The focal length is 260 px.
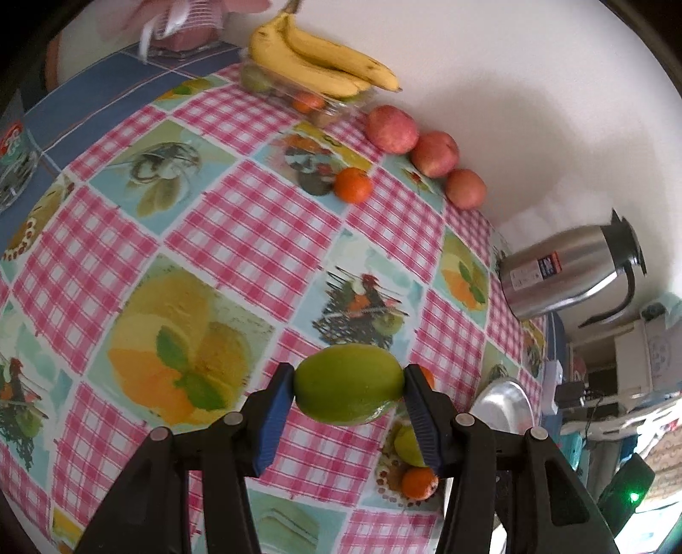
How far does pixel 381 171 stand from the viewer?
0.31 m

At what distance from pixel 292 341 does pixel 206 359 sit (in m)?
0.07

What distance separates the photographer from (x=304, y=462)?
17.2cm

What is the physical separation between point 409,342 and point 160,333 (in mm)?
221

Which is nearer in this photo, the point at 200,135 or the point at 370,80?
the point at 200,135

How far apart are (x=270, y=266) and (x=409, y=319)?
147 millimetres

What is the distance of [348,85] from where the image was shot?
24.4cm

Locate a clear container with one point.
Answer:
(307, 99)

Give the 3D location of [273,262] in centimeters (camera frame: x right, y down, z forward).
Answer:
(-6.0, -3.1, 20.9)

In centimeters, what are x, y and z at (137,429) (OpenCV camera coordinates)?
(-14.2, 8.9, 12.0)

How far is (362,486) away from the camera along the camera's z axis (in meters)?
0.19

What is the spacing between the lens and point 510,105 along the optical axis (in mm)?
256

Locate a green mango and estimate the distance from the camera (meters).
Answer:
[348,385], 0.098 meters

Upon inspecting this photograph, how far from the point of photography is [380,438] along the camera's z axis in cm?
20.9

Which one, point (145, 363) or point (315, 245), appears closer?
point (145, 363)

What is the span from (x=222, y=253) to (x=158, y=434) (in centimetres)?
15.8

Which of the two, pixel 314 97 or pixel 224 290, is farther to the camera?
pixel 314 97

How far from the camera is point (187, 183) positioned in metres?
0.19

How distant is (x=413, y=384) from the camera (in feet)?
0.32

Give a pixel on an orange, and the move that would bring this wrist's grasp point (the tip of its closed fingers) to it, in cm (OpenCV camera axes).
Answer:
(353,185), offset (0.8, -14.8, 11.0)
